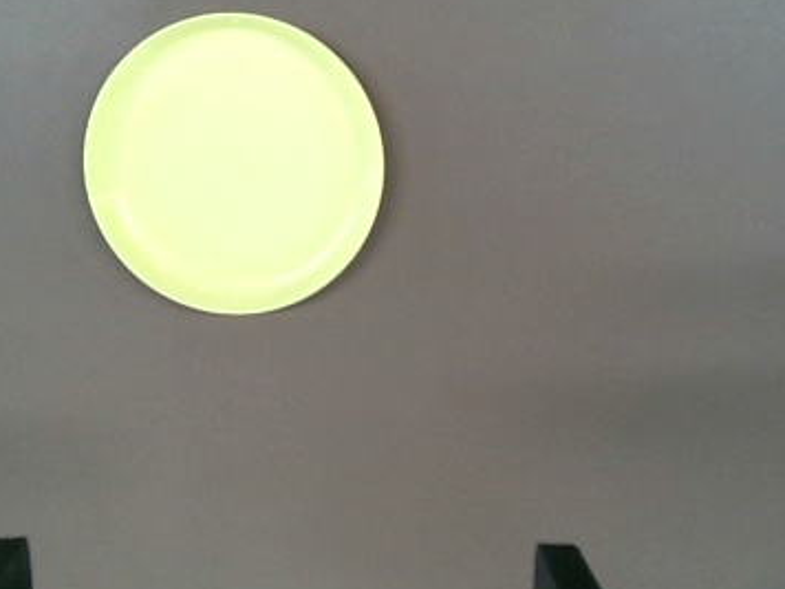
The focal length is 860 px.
Let's figure out how wide the yellow plate located at (234, 162) is.
Roughly 18.5 cm
